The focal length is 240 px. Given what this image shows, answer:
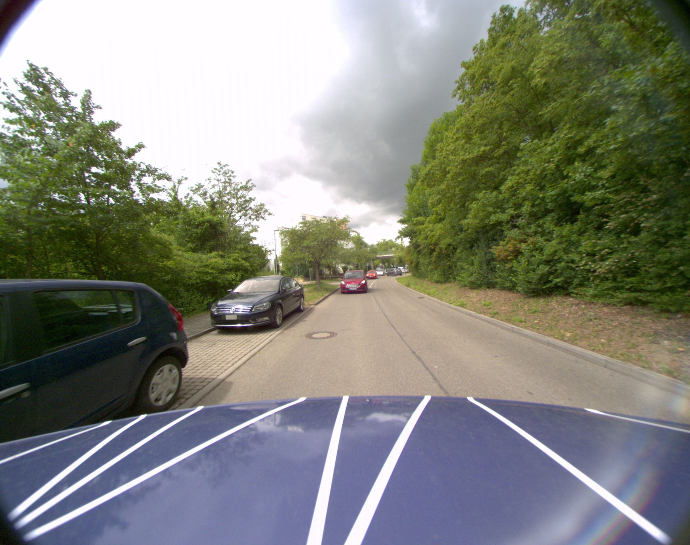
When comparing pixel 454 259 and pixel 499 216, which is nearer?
pixel 499 216

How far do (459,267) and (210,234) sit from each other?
1464cm

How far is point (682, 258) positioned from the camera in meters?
3.84

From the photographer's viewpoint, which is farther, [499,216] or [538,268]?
[499,216]

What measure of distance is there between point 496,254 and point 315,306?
767cm

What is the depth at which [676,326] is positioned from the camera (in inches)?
158

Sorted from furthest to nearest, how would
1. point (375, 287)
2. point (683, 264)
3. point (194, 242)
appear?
point (375, 287) → point (194, 242) → point (683, 264)

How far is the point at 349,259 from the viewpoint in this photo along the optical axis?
39.8 m

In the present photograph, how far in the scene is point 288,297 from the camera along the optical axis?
783 cm

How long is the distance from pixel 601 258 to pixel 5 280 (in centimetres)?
1242

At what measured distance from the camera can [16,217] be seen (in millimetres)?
4953

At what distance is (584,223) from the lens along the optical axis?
556 cm

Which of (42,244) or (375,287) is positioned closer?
(42,244)

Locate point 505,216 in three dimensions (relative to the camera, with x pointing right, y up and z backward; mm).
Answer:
(5375, 1986, -8158)

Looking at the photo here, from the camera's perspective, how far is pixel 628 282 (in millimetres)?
4825

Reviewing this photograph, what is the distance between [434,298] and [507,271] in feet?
13.7

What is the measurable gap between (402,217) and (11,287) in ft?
73.3

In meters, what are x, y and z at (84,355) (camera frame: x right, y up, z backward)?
(-2.17, -0.67, -2.00)

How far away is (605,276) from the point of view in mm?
4980

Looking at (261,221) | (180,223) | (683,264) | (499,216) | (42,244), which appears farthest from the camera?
(261,221)

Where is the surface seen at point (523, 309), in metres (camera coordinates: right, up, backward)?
(4.91, -0.95, -6.73)

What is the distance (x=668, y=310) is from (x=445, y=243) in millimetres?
9697

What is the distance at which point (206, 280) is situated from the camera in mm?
11891
